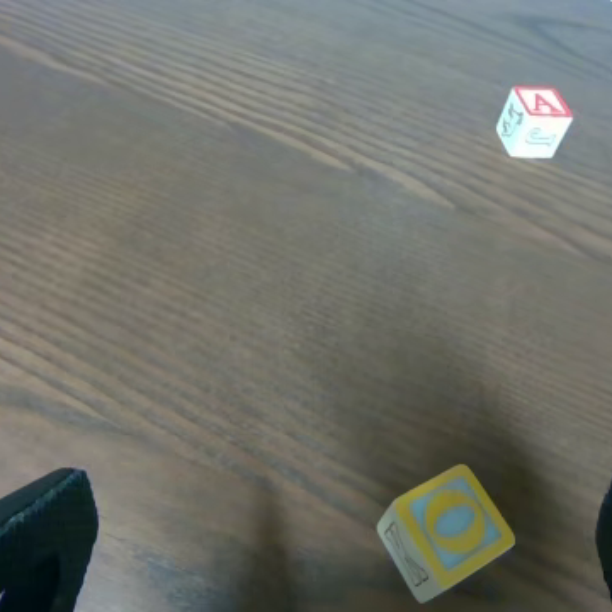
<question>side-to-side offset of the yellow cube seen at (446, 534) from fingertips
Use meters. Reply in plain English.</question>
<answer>Taken left-right from the claw, the yellow cube seen at (446, 534) is located 0.033 m to the right.</answer>
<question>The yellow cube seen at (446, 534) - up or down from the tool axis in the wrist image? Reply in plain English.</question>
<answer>The gripper, to aim squarely at the yellow cube seen at (446, 534), must move in the image down.</answer>
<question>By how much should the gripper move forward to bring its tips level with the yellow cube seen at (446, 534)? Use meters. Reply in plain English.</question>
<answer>Counting only the direction the gripper points, the yellow cube seen at (446, 534) is ahead of the jaw tips by 0.051 m.</answer>
